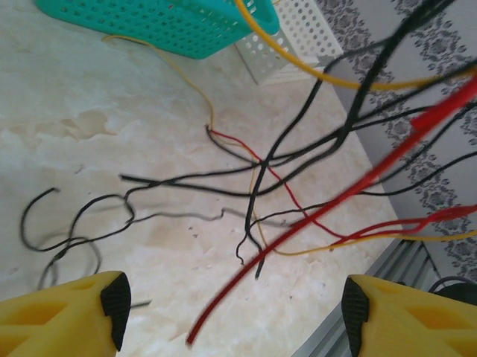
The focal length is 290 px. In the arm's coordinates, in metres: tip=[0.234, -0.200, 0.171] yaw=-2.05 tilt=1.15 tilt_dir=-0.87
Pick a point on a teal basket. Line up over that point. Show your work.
Teal basket: at (194, 29)
Spot straight below the gripper: (84, 322)
Error right in the picture ≈ 0.019 m
Error up in the picture ≈ 0.279 m
Picture right, in the arm's axes = (cos(yaw), sin(yaw)) = (cos(-2.05), sin(-2.05)) = (-0.461, -0.887)
Picture up, in the arm's axes = (-sin(yaw), cos(yaw)) = (0.887, -0.461)
Move = error right × picture right + error up × picture up = 0.019 × (-0.461, -0.887) + 0.279 × (0.887, -0.461) = (0.239, -0.145) m
Target = tip + move = (0.234, -0.200) + (0.239, -0.145) = (0.473, -0.345) m
Distance to move = √(0.239² + (-0.145)²) = 0.280 m
Lined up before the move (within 0.02 m)? 0.280 ≥ 0.02, so no
